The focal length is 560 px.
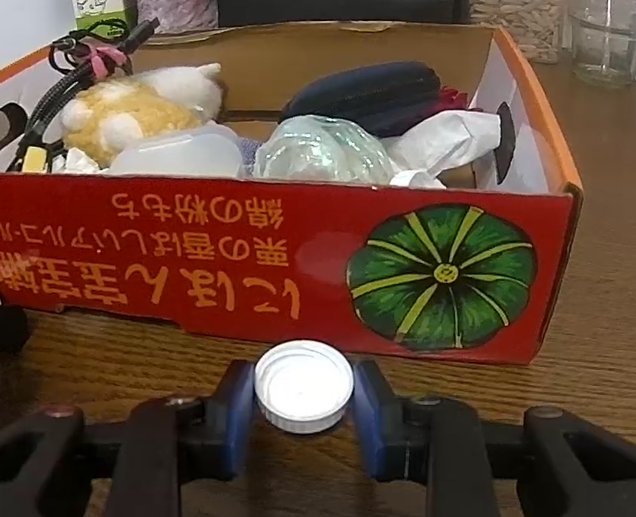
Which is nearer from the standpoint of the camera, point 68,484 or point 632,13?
point 68,484

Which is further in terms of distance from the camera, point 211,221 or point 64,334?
point 64,334

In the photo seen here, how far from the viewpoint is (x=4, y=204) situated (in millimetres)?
189

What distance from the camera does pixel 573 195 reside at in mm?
152

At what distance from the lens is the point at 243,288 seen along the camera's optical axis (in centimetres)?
19.0

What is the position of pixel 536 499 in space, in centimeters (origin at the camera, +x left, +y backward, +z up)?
(-3.4, -7.8, -3.8)

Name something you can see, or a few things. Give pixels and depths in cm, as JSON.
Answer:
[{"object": "white bottle cap", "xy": [303, 384], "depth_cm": 14.1}]

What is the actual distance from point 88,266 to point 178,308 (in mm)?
38

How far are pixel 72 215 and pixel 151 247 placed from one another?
0.032 metres

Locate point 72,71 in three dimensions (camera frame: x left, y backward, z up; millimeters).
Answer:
(142, -289, 107)

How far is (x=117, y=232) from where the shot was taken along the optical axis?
7.30 inches

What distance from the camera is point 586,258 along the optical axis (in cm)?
24.3

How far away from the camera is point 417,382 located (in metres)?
0.190

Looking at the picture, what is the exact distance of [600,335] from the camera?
20.1cm

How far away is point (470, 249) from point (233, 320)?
3.51 inches

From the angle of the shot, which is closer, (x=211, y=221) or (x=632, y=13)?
(x=211, y=221)

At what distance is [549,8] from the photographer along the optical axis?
18.52 inches

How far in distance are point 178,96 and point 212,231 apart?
0.197 metres
